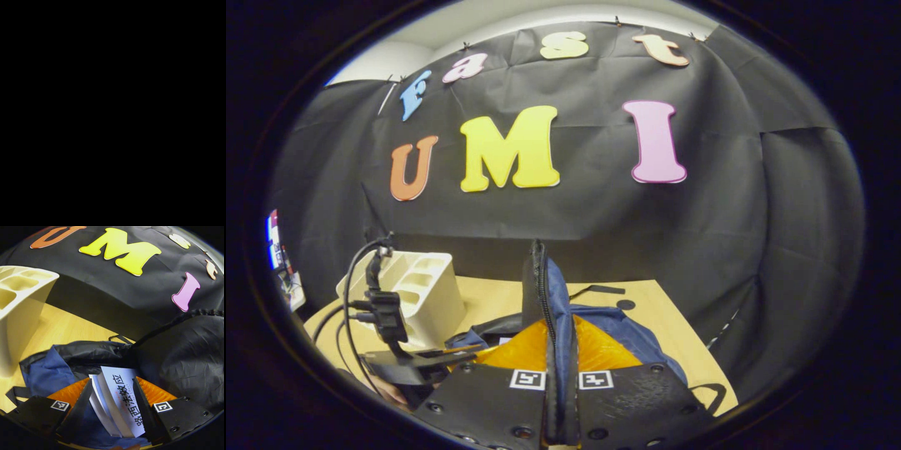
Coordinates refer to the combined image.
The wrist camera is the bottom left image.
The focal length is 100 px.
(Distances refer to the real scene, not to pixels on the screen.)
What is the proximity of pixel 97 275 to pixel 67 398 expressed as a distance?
47.5 cm

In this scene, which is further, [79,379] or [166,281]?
[166,281]

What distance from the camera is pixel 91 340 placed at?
1.237ft

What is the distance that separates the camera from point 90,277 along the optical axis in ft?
1.17

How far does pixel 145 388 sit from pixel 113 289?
44.0 cm

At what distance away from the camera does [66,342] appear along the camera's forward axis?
0.29m

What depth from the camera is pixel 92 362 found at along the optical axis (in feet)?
0.69

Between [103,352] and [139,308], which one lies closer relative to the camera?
[103,352]

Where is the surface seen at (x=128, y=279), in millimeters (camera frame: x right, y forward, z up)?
(73, 384, 311)

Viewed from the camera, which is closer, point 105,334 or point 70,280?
point 70,280

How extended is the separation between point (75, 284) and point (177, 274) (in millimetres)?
545

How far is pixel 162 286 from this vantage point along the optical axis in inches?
16.42

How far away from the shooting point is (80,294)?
39.6cm

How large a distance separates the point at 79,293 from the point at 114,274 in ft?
0.61

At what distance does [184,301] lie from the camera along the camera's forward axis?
43.2cm

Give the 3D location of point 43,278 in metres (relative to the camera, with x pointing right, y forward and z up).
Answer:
(-0.159, 0.148, 0.156)

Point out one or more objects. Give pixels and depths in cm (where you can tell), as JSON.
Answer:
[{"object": "pale blue book", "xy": [122, 397]}, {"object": "wooden table", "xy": [60, 328], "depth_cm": 32.4}, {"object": "cream bookshelf", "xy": [7, 318]}, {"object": "blue schoolbag", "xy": [48, 375], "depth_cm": 13.5}]

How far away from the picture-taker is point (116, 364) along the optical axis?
229mm
